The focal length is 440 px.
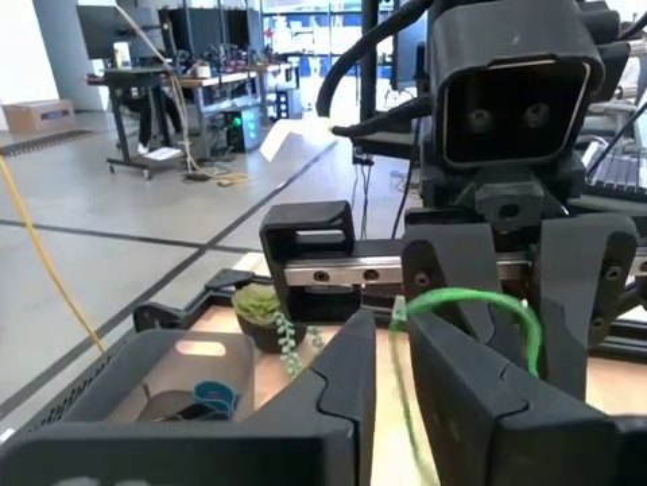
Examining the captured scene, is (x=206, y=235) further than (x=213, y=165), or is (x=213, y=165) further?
(x=213, y=165)

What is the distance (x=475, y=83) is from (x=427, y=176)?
4.1cm

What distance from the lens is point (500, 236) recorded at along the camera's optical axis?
0.532 ft

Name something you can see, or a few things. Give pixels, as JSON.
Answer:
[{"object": "band", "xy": [402, 393]}]

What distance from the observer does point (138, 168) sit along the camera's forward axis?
4.434 metres

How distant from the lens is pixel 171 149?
447.6 cm

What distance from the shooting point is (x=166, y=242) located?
292.9 cm

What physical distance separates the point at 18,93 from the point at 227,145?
2.871m

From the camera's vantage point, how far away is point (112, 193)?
3.842 metres

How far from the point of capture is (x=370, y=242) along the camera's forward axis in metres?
0.183

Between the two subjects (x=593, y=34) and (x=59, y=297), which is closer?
(x=593, y=34)

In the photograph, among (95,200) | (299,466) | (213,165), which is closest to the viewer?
(299,466)

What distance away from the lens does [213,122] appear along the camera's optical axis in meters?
4.795

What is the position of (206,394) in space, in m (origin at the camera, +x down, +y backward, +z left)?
(0.167, -0.487, 0.128)

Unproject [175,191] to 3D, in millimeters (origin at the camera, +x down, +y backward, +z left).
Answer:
(-453, -3888, 1283)

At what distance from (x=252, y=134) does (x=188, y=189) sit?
1.468 meters

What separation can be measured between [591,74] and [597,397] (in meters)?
0.474

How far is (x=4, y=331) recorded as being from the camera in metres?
2.073
